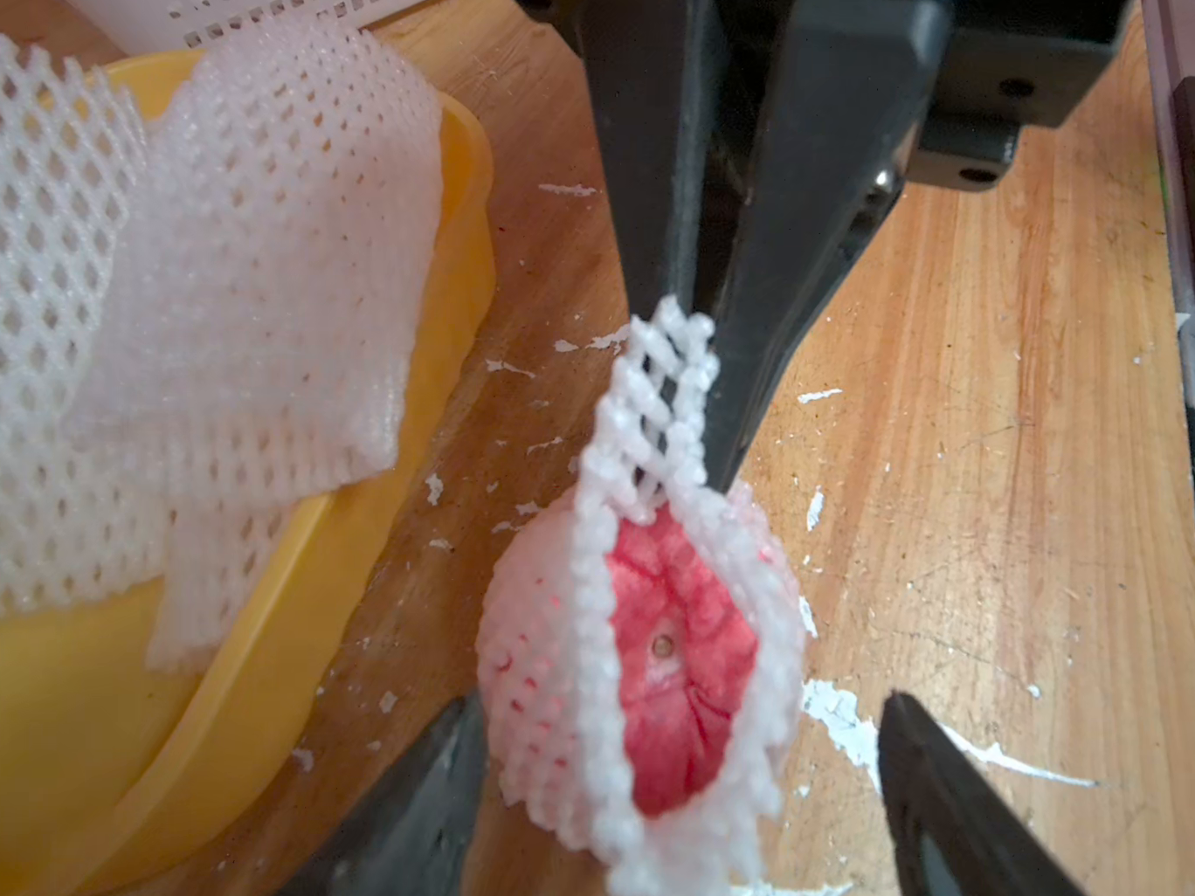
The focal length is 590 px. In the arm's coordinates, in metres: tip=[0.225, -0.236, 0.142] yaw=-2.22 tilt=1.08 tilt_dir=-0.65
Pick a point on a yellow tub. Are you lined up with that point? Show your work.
Yellow tub: pixel (14, 746)
Going straight down, the gripper lands at: (689, 779)
Offset right in the image ≈ -0.204 m
Offset up in the image ≈ 0.008 m
Image right, in the arm's axes = (cos(yaw), sin(yaw)) = (cos(-2.22), sin(-2.22)) = (-0.605, -0.797)
Image up, in the arm's axes = (-sin(yaw), cos(yaw)) = (0.797, -0.605)
Move = offset right × image right + offset up × image up = -0.204 × (-0.605, -0.797) + 0.008 × (0.797, -0.605) = (0.130, 0.158) m
New position = tip + move = (0.225, -0.236) + (0.130, 0.158) = (0.355, -0.078) m
Distance to move = √(0.130² + 0.158²) = 0.205 m
Lined up (within 0.02 m)? 0.205 ≥ 0.02, so no
